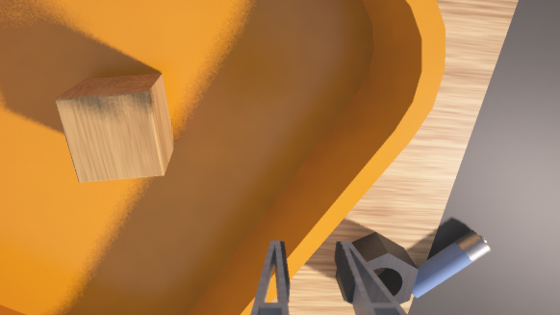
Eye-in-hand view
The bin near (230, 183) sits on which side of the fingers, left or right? left
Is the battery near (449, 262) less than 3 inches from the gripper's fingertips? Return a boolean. False
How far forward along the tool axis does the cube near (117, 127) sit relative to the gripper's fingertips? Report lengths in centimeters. 4.6
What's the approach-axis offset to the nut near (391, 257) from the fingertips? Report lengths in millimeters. 70
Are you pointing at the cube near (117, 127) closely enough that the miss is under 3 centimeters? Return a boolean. False
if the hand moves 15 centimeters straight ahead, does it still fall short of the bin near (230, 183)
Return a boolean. False
